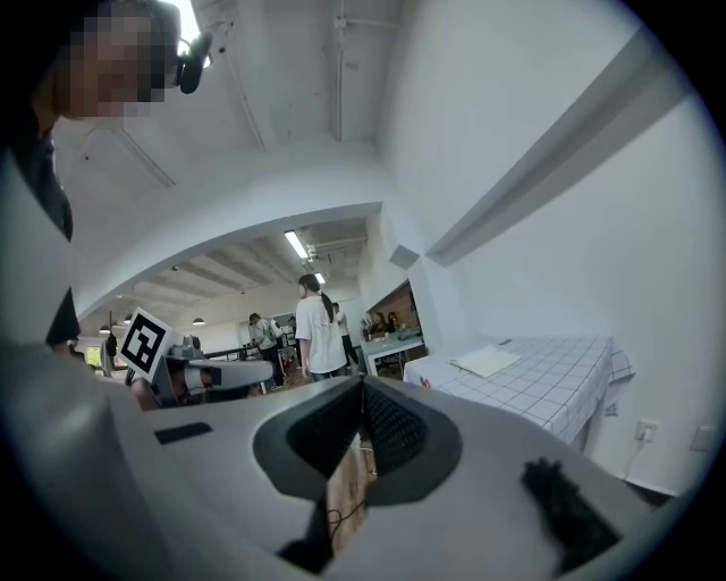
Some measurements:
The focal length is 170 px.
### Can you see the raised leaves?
No

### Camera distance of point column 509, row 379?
1.4ft

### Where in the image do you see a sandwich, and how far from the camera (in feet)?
I don't see a sandwich.

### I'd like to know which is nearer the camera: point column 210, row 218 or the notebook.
The notebook

